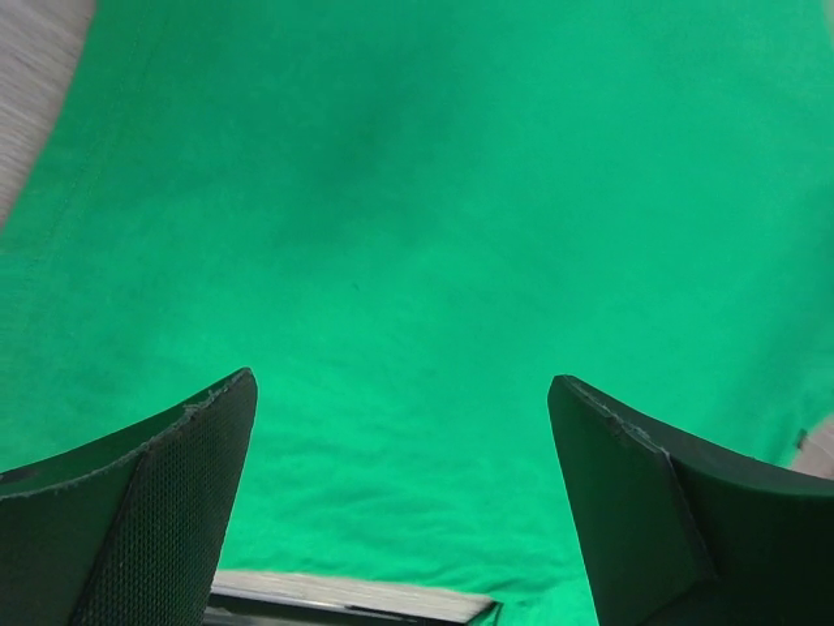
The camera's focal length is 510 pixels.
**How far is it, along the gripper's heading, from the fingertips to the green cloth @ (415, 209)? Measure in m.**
0.115

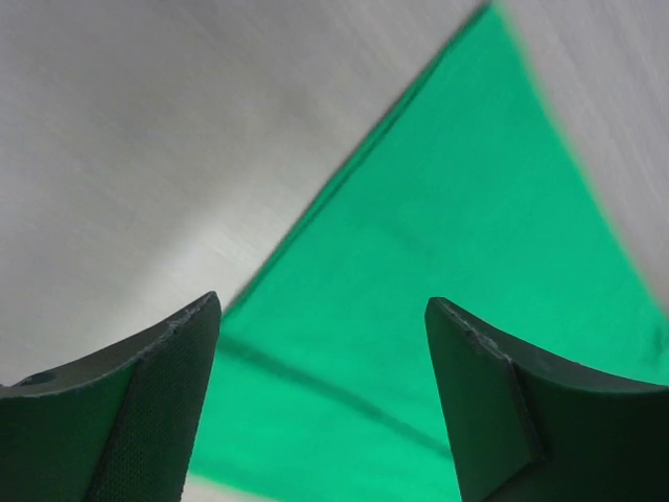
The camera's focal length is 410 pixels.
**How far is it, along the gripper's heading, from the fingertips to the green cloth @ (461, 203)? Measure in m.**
0.110

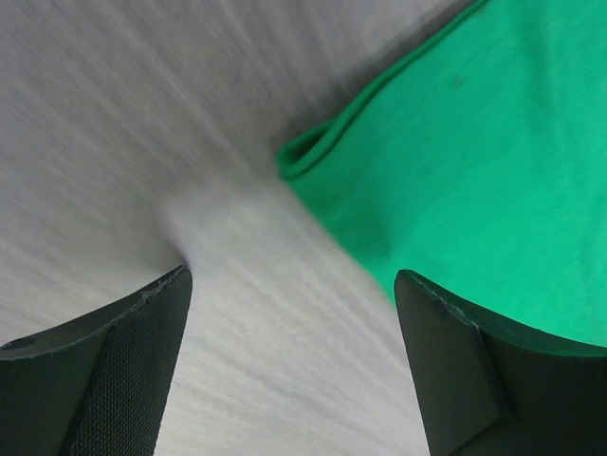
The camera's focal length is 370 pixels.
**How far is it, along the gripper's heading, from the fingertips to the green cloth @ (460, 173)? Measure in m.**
0.046

